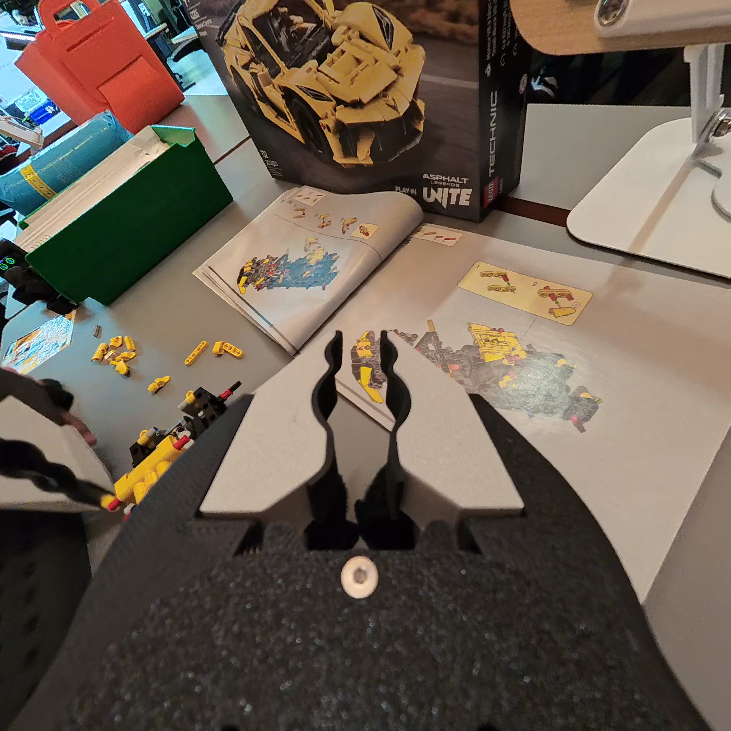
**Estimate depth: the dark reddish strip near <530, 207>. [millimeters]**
281 millimeters or so.

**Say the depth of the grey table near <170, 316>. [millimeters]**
Around 393 millimeters.

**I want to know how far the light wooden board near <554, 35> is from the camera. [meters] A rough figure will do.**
It's roughly 0.17 meters from the lens.

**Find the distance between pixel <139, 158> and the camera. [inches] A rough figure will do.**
Roughly 22 inches.

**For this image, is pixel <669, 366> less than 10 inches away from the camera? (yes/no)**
Yes.

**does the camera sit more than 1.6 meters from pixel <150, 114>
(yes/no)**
No.

